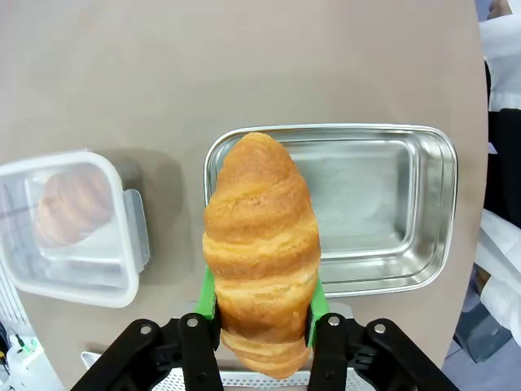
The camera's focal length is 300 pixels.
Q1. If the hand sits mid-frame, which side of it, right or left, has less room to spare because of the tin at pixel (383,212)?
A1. Right.

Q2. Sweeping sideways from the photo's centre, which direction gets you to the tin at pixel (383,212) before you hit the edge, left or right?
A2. Right.

